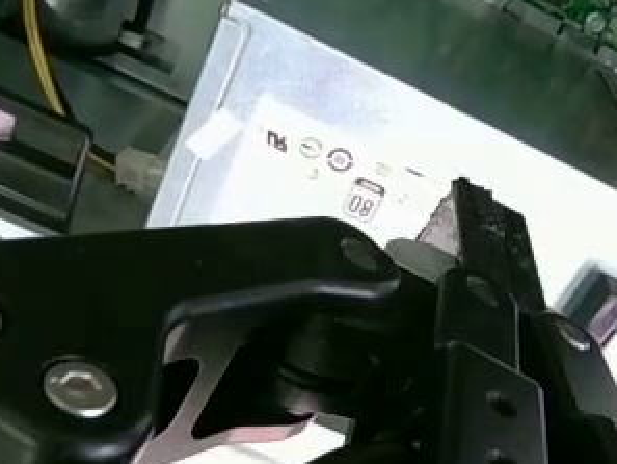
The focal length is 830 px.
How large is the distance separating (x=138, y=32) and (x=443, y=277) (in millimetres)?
279

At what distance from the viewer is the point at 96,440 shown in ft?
0.241

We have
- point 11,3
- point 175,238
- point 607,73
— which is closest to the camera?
point 175,238

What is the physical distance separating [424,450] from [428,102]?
0.134 m

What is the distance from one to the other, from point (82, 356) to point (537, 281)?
0.084 metres

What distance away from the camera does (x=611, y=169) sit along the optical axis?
0.732 ft

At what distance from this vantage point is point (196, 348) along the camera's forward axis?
0.098 metres

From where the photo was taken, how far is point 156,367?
8.4 centimetres

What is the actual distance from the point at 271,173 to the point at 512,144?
0.064 meters

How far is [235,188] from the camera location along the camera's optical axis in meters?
0.228

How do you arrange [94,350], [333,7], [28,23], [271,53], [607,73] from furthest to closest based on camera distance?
1. [607,73]
2. [28,23]
3. [333,7]
4. [271,53]
5. [94,350]

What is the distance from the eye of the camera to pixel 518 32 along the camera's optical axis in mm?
324

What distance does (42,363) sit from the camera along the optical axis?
79 millimetres

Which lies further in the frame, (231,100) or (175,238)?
(231,100)

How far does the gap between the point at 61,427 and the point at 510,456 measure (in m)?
0.044

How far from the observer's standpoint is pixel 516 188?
215mm

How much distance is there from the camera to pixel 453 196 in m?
0.157

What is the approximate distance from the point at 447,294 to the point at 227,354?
0.033m

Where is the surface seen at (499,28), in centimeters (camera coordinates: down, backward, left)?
(-7.9, -31.8, -7.4)

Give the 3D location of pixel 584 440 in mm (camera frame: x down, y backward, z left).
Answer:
(26, -99, -35)

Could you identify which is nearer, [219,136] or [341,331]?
[341,331]

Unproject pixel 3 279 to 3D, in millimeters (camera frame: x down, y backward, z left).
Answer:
(5, -87, 31)

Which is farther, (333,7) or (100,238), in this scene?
(333,7)
